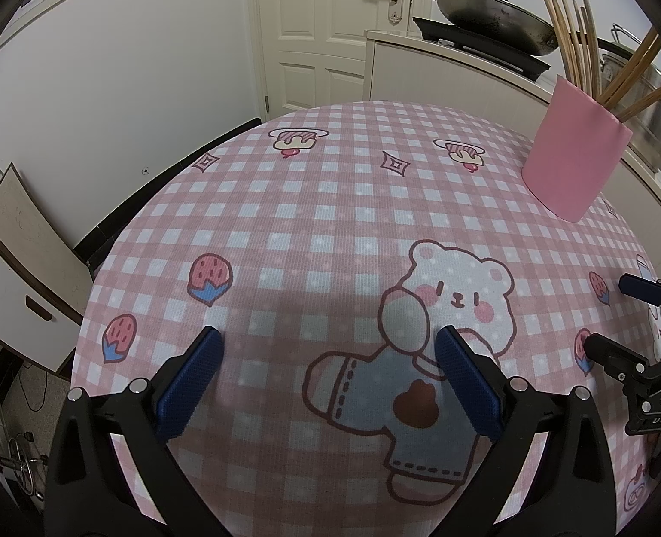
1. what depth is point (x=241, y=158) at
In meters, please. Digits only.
0.191
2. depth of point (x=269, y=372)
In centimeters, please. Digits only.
10.4
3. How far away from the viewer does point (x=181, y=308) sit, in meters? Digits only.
0.119
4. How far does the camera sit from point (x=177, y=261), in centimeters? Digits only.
13.5
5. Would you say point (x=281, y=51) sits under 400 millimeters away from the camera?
Nope.
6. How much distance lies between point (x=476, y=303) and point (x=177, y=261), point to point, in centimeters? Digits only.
16.5
